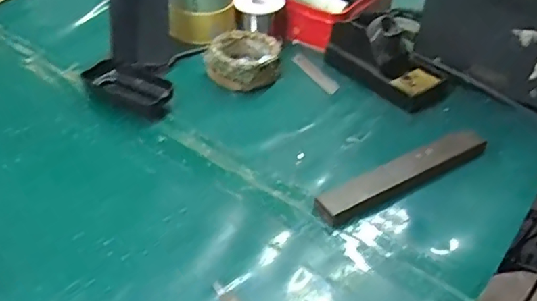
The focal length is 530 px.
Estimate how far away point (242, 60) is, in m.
0.65
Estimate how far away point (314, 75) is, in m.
0.69
